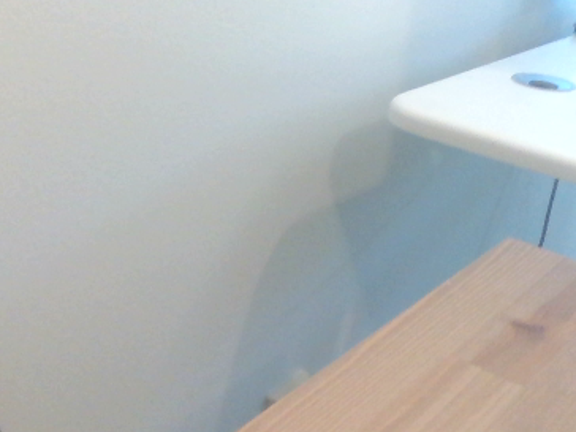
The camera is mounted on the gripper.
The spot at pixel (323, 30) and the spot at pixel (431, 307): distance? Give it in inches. 18.2 inches
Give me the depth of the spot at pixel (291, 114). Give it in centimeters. 99.5 centimeters
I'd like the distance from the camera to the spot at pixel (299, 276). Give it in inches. 44.5 inches
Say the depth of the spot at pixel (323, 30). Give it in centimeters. 98.9 centimeters
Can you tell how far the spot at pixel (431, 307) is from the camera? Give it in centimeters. 60.3 centimeters
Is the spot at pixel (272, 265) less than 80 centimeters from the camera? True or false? false
